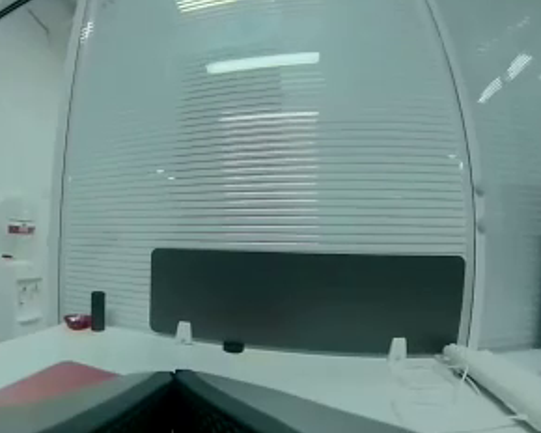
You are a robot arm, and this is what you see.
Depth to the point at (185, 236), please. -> The camera is 74.7 centimeters from the point at (185, 236).
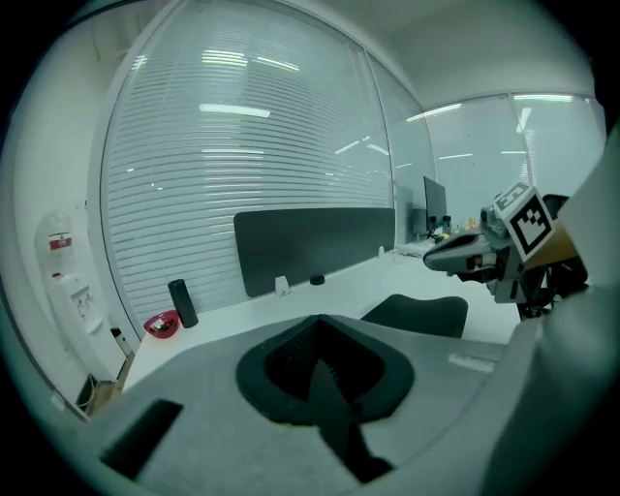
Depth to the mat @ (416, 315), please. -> The camera is 27.3 centimeters from the mat @ (416, 315).
